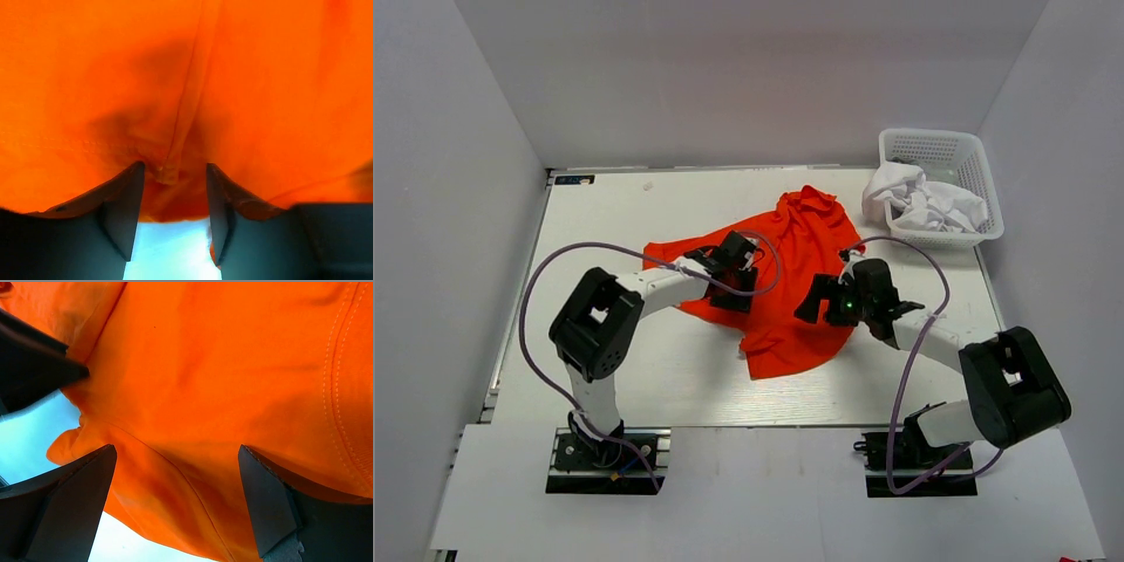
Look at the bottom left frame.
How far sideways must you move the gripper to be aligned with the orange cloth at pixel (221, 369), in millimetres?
30mm to the right.
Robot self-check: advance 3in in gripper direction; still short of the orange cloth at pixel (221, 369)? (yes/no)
No.
